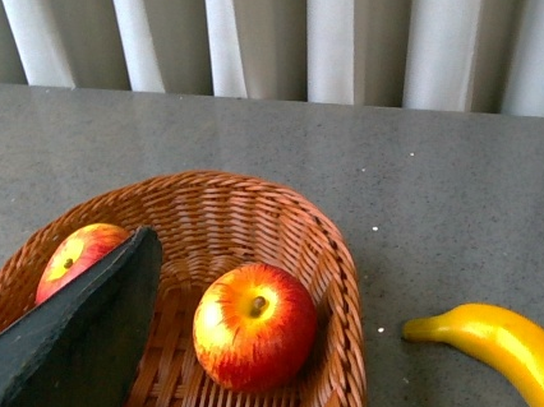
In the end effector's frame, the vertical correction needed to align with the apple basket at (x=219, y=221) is 19.9 centimetres down.
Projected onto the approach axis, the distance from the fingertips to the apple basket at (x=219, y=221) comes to 25.0 centimetres.
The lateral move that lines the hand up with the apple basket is 8.8 centimetres to the left.
